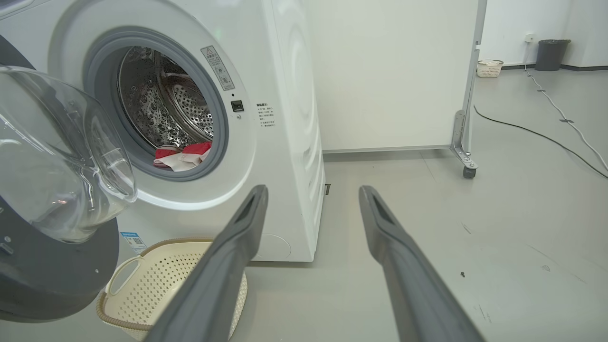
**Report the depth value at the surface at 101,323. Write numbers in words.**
fifty-nine centimetres

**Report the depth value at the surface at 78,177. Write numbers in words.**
thirty-five centimetres

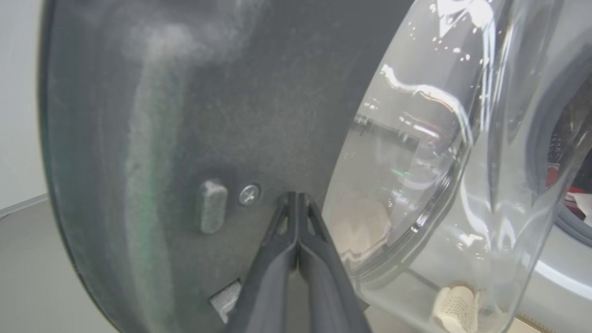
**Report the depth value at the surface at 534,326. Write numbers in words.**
forty-three centimetres

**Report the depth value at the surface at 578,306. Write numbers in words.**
thirty-eight centimetres

